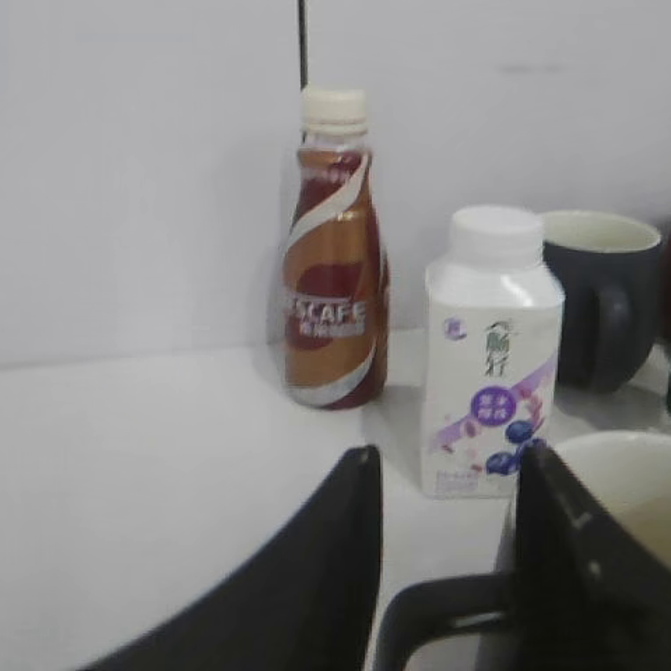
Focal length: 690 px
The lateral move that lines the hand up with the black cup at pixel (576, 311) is 7.2 centimetres to the right.
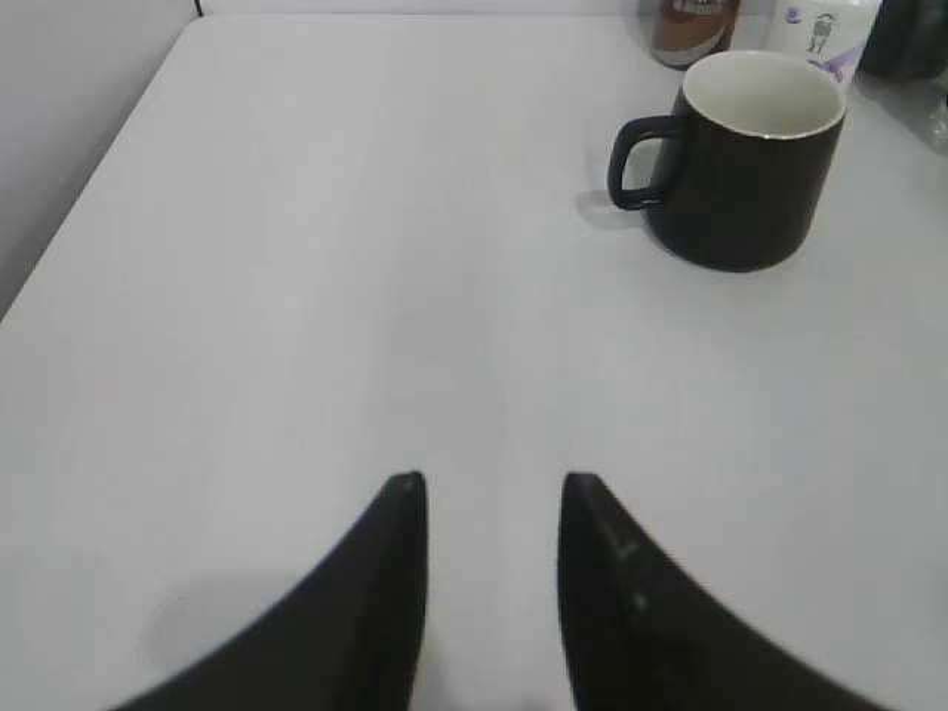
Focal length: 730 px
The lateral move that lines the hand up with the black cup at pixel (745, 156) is 12.7 centimetres to the right.
